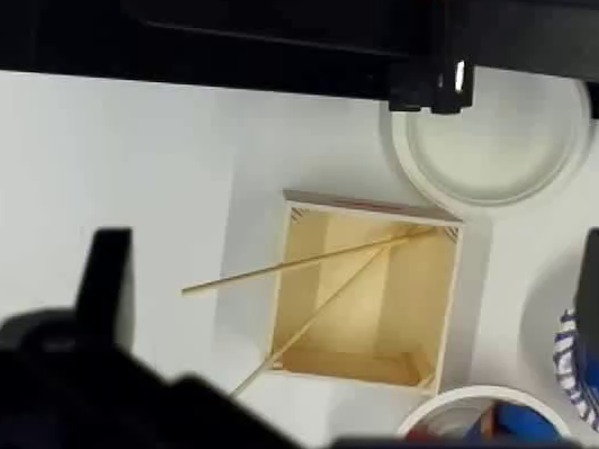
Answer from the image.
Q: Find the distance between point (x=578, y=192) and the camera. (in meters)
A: About 0.685 meters.
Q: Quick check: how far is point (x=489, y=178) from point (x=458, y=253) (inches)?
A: Estimated: 2.7 inches.
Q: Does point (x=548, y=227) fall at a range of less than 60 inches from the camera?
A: Yep.
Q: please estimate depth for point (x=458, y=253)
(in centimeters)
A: Approximately 64.8 centimeters.
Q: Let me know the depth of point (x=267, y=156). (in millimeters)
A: It's about 657 millimeters away.
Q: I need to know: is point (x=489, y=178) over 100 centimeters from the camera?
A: Nope.
